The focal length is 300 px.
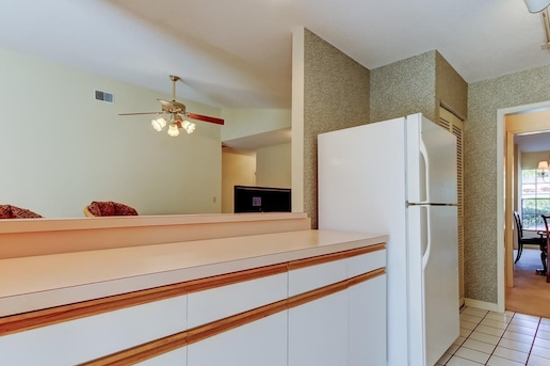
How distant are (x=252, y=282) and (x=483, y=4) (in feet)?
7.35

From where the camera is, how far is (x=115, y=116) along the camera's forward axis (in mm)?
4478

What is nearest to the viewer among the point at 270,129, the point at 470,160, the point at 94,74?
the point at 470,160

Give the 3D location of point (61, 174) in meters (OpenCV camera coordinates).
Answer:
(-2.68, -0.10, 3.97)

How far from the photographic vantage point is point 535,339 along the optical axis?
88.4 inches

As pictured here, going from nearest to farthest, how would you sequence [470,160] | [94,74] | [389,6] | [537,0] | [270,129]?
[537,0], [389,6], [470,160], [94,74], [270,129]

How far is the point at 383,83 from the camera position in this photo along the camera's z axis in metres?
2.82

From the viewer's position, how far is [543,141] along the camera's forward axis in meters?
6.23

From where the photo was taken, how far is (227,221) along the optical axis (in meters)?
1.82

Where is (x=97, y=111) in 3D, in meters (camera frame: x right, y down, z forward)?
(-2.42, -0.97, 4.32)

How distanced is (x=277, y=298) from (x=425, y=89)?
7.31ft

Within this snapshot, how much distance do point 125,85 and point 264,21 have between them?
10.1ft

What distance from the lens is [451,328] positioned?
199 centimetres

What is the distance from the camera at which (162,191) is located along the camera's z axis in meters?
4.92

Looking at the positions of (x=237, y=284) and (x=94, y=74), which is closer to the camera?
(x=237, y=284)

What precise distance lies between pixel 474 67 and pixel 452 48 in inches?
21.8

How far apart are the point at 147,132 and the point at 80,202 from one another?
1369 millimetres

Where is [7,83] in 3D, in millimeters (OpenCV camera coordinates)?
(-3022, -1118, 3653)

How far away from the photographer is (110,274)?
2.83ft

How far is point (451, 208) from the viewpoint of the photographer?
2.07m

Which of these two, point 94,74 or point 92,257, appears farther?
point 94,74

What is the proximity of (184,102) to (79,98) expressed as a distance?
150cm

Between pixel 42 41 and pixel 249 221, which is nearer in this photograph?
pixel 249 221
